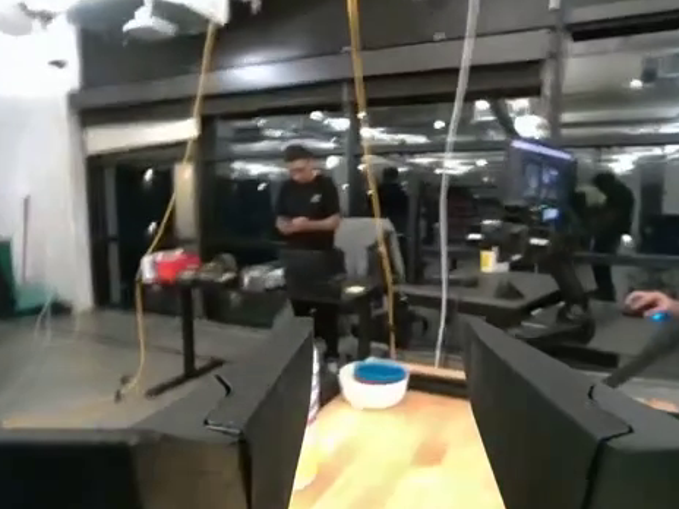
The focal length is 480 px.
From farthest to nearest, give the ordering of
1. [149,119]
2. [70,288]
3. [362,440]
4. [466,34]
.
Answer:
1. [70,288]
2. [149,119]
3. [466,34]
4. [362,440]

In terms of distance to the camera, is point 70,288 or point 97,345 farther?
point 70,288

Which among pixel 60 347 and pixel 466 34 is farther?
pixel 60 347

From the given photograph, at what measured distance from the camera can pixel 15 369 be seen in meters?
3.38

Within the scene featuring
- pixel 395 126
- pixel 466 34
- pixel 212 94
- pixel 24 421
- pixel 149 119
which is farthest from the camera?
pixel 149 119

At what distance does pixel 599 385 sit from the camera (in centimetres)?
7.4

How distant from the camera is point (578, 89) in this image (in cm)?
319.0

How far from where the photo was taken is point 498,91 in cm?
321.5

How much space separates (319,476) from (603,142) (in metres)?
3.30

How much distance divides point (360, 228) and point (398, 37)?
137.4 cm

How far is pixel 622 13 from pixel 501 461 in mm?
3528

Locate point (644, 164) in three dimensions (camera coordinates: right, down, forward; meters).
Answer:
(2.084, -0.615, 3.190)

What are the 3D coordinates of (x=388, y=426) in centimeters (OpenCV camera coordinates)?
(10.0, 35.1, 96.3)

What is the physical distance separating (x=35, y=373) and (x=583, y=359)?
353.6cm

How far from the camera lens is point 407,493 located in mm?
742

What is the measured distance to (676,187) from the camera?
123.90 inches

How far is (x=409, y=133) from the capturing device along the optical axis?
11.587 feet

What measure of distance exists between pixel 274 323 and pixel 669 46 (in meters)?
3.50

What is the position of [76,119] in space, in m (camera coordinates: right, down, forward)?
(-2.745, -1.415, 4.944)

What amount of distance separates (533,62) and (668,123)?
1.00 m

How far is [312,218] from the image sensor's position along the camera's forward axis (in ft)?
10.10

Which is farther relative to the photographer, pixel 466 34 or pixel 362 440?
pixel 466 34

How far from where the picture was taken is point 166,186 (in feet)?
15.40
